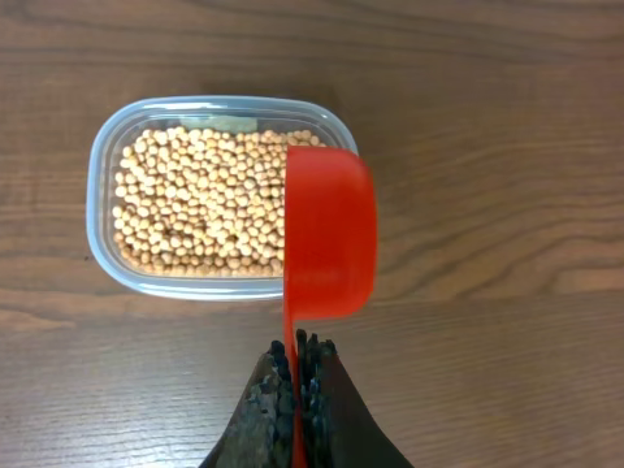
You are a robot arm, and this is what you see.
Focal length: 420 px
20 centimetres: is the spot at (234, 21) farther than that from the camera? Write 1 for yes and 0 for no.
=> 1
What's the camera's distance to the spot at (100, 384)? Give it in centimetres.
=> 28.8 centimetres
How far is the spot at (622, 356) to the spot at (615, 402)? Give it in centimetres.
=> 3.5 centimetres
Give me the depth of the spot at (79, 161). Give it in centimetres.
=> 30.2 centimetres
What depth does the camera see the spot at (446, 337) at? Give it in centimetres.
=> 32.8 centimetres
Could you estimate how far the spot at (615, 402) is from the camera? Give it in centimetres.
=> 34.1 centimetres
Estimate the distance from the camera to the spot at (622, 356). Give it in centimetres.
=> 34.7 centimetres
